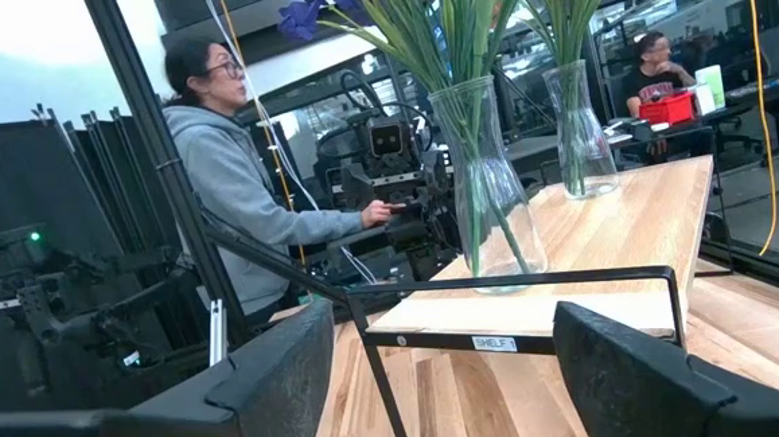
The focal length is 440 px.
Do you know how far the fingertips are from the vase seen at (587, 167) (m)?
approx. 0.431 m
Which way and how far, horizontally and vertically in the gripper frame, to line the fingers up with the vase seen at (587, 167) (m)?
right: 0.187 m, then down: 0.037 m
